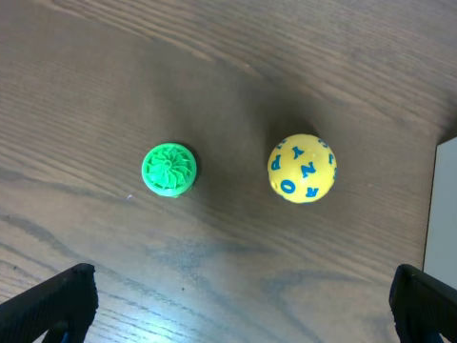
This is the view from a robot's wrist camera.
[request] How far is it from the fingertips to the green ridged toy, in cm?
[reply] 21.2cm
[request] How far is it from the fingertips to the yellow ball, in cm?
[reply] 18.4cm
